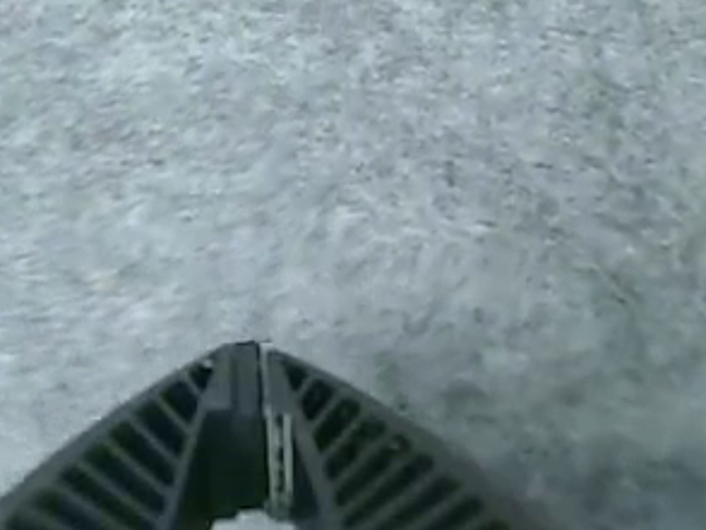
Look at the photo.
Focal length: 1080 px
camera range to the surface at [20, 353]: 7.6 inches
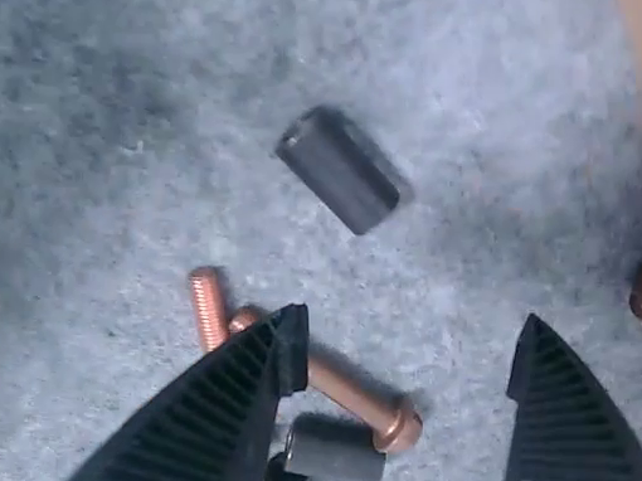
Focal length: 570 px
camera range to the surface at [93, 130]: 6.6 inches
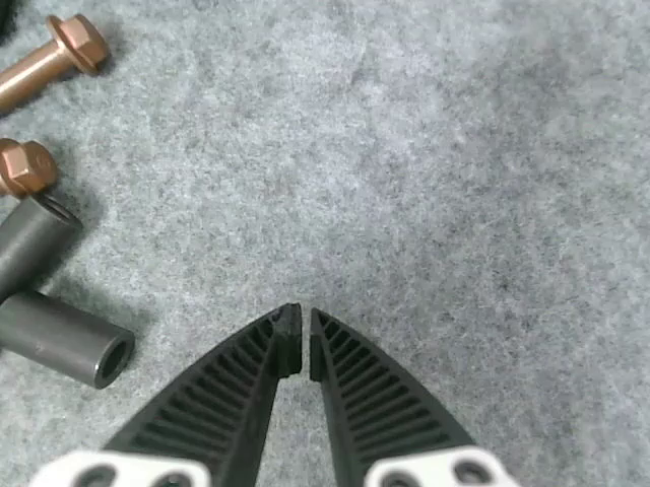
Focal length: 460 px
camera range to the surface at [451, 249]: 5.7 inches
